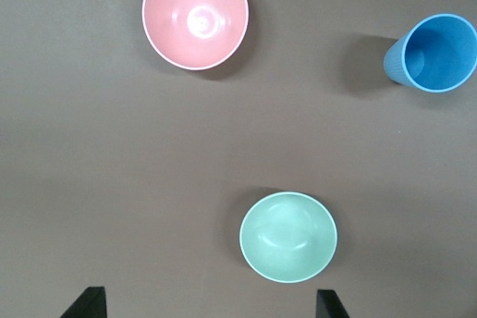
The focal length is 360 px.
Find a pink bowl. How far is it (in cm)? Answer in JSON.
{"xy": [195, 6], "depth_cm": 48.8}
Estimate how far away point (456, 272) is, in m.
0.545
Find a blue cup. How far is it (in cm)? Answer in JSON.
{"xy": [435, 56], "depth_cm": 46.0}
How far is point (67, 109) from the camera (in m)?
0.542
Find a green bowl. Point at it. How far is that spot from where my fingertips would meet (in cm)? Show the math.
Where the fingertips would meet: pixel (214, 297), depth ≈ 16.4 cm
Green bowl: pixel (287, 230), depth ≈ 54.7 cm
Ahead = object depth - fingertip depth = 54.7 - 16.4 = 38.3 cm
Right of the fingertips ≈ 8.7 cm
Down from the fingertips ≈ 3.8 cm
Straight-line distance = √(ahead² + right² + down²) = √(38.3² + 8.7² + 3.8²) = 39.5 cm
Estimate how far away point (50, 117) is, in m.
0.546
